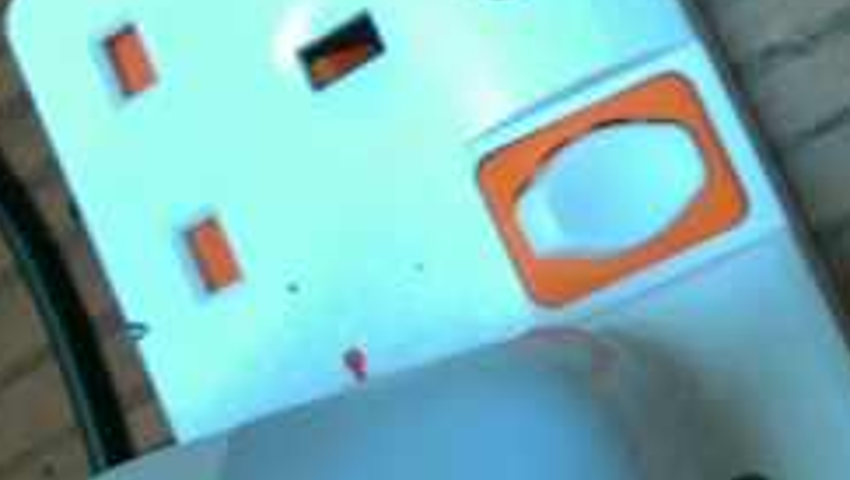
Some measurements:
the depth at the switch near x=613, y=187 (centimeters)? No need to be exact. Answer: around 10 cm
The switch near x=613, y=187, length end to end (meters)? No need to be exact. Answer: around 0.02 m
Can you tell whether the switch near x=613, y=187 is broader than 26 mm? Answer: no
